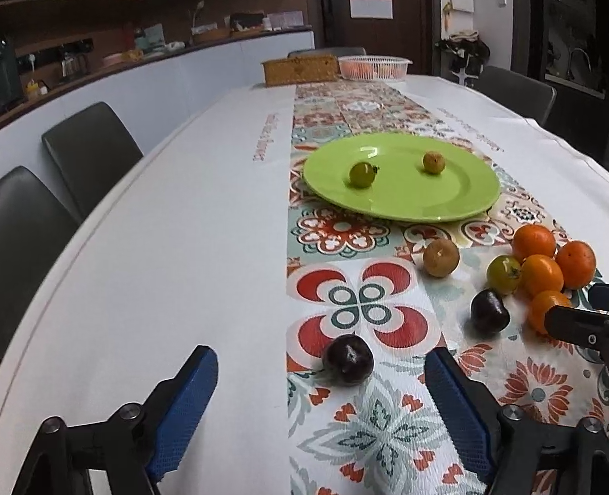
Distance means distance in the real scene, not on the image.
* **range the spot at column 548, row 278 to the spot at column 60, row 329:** 0.406 meters
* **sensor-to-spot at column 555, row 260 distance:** 0.177 meters
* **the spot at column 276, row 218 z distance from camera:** 0.298 meters
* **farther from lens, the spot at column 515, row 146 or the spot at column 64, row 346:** the spot at column 515, row 146
